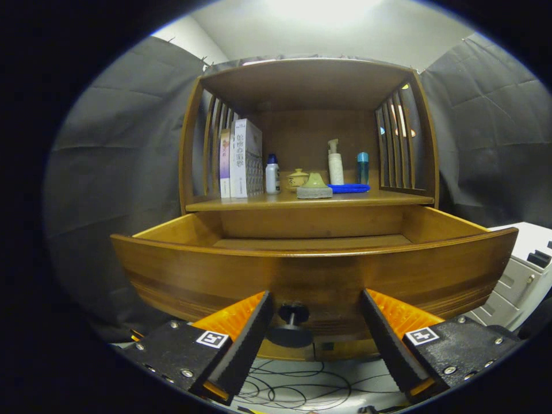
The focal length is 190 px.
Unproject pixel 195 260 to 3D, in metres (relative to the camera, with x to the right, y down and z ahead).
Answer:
(-0.077, 0.054, 0.156)

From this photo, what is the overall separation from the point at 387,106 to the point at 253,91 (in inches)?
16.86

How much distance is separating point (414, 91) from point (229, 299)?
0.56m

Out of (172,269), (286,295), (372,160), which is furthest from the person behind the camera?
(372,160)

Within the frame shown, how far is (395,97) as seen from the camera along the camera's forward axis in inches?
15.08

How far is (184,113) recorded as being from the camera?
946mm

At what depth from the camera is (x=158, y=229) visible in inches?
10.91

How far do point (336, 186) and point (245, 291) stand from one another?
427mm

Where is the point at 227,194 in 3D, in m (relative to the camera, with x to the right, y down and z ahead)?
(-0.146, -0.045, 0.554)

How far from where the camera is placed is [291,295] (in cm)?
14.1

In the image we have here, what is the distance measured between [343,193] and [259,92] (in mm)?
439

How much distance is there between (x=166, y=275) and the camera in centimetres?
17.2

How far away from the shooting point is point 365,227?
0.43 meters

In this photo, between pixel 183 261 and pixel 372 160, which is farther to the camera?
pixel 372 160

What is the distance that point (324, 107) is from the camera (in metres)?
0.59

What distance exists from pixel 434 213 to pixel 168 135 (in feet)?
4.01

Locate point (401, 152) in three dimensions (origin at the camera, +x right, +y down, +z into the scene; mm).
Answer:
(333, -181, 412)

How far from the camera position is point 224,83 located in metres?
0.40

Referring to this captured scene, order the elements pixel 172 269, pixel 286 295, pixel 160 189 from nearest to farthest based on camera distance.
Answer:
1. pixel 286 295
2. pixel 172 269
3. pixel 160 189

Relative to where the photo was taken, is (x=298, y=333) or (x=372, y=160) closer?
(x=298, y=333)

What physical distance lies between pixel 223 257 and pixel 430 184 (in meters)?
0.40

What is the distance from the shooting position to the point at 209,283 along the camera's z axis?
6.23 inches

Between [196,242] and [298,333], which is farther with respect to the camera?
[196,242]
